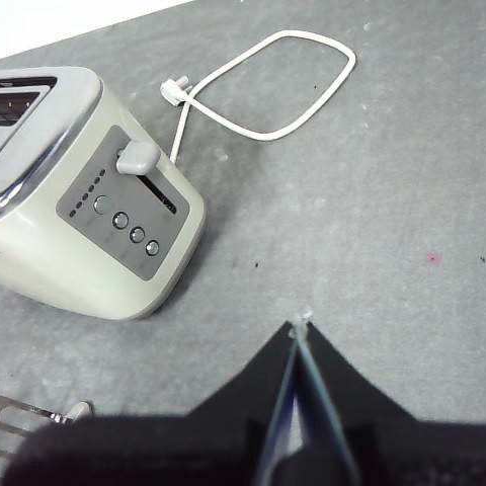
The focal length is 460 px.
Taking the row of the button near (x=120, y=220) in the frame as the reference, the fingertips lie below it.
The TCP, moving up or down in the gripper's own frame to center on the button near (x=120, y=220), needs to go 41 mm down.
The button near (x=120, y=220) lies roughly 270 mm from the fingertips.
